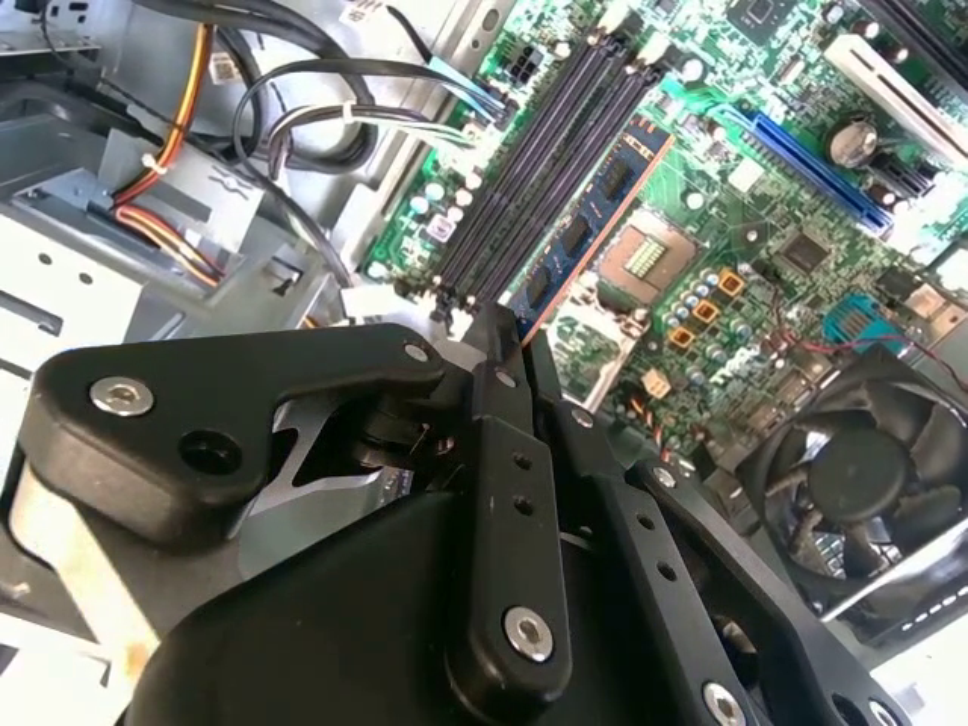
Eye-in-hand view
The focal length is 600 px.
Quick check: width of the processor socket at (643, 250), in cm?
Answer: 3.6 cm
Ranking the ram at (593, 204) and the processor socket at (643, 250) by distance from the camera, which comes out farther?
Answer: the processor socket
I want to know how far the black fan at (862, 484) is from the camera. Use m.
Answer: 0.246 m
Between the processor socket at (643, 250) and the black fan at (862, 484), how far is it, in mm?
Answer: 143 mm
